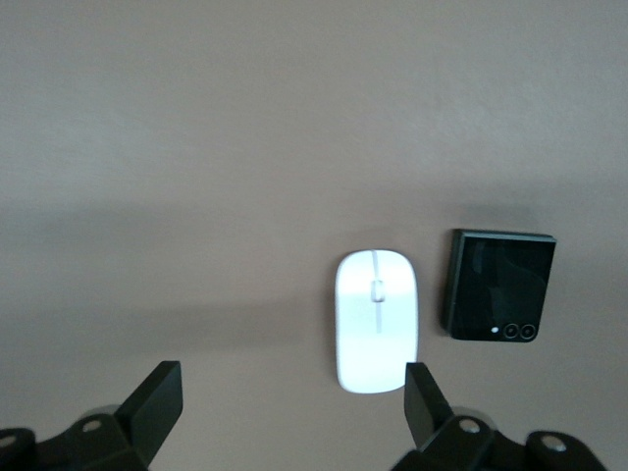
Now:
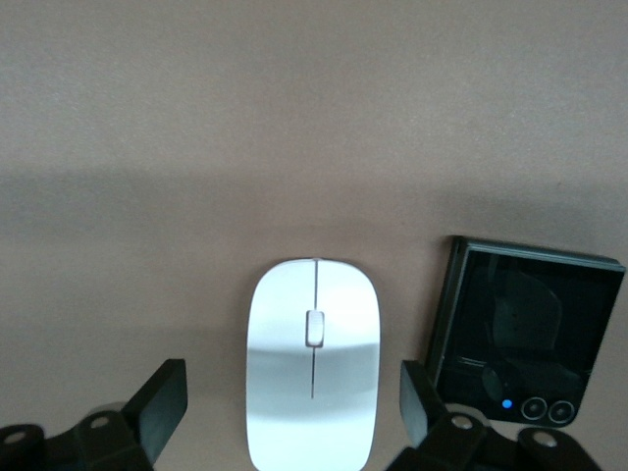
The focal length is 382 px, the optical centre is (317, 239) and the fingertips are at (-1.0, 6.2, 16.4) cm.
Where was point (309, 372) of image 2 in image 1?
[375, 317]
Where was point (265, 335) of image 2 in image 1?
[347, 298]
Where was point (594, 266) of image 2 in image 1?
[538, 240]
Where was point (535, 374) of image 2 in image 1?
[510, 309]
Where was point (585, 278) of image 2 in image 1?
[533, 248]
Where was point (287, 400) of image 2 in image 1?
[363, 335]
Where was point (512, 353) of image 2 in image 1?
[495, 298]
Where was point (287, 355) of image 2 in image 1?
[361, 309]
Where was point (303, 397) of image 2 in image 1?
[373, 332]
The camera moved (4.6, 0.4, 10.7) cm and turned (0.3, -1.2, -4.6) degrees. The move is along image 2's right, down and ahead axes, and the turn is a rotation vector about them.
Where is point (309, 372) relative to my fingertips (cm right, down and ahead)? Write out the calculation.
Match in image 1: (375, 317)
Lens distortion: small
Without the rotation = (375, 317) rotated by (-0.3, 1.2, 4.6) degrees = (377, 324)
Disparity in x = 377 − 309 = 68 px
Pixels from centre = 377 − 317 = 60 px
Depth = (focal length × move right − pixels from centre × move ahead) / disparity = (382 × 4.6 − 60 × 10.7) / 68 = (1757.2 − 642) / 68 = 1115.2 / 68 = 16.4 cm
Right of the camera = (x − centre x) × depth / focal length = (309 − 317) × 16.4 / 382 = -0.3 cm
Down from the camera = (y − centre y) × depth / focal length = (372 − 239) × 16.4 / 382 = 5.7 cm
Offset = (right, down, depth) − fingertips = (-0.3, 5.7, 16.4) − (-1.0, 6.2, 16.4) = (0.7, -0.5, 0.0) cm
Between the fingers? yes
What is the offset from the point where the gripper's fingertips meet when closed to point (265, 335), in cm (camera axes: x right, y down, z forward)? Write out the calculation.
Match in image 1: (347, 298)
Lens distortion: small
Without the rotation = (347, 298) rotated by (-0.3, 1.2, 4.6) degrees = (350, 303)
Disparity in x = 350 − 265 = 85 px
Pixels from centre = 350 − 317 = 33 px
Depth = (focal length × move right − pixels from centre × move ahead) / disparity = (382 × 4.6 − 33 × 10.7) / 85 = (1757.2 − 353.1) / 85 = 1404.1 / 85 = 16.5 cm
Right of the camera = (x − centre x) × depth / focal length = (265 − 317) × 16.5 / 382 = -2.2 cm
Down from the camera = (y − centre y) × depth / focal length = (335 − 239) × 16.5 / 382 = 4.1 cm
Offset = (right, down, depth) − fingertips = (-2.2, 4.1, 16.5) − (-1.0, 6.2, 16.4) = (-1.2, -2.1, 0.1) cm
Between the fingers? no
